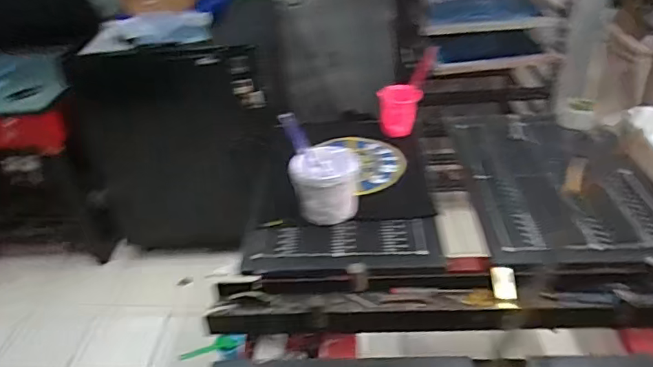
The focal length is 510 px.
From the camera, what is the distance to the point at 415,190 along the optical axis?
3.788 ft

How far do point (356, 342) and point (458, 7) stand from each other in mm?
1647

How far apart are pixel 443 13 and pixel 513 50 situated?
341mm

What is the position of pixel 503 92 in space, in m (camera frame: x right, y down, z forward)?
(0.953, -0.493, 2.751)

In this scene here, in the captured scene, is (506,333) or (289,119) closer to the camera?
(506,333)

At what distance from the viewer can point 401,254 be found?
1.007m

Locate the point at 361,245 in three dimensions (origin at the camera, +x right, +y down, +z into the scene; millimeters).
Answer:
(71, 126, 1032)

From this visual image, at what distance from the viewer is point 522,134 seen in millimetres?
1400

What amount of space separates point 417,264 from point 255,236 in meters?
0.332

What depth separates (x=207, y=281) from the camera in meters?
2.411

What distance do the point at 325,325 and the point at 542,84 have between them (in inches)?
82.05

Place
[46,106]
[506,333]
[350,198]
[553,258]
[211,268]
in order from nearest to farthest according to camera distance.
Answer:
[506,333] → [553,258] → [350,198] → [46,106] → [211,268]

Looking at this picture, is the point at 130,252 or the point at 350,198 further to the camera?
the point at 130,252

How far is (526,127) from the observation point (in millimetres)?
1427

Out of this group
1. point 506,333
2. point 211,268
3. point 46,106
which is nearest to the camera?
point 506,333

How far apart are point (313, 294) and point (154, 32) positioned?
5.294 ft

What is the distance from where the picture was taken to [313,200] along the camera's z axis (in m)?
1.060

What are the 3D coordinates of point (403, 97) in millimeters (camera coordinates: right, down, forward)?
(203, -227, 1355)

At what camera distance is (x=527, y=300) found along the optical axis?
874mm

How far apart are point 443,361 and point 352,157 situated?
0.482 meters

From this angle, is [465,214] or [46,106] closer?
[465,214]

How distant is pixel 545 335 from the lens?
0.832 meters

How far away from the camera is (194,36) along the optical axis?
7.128 feet
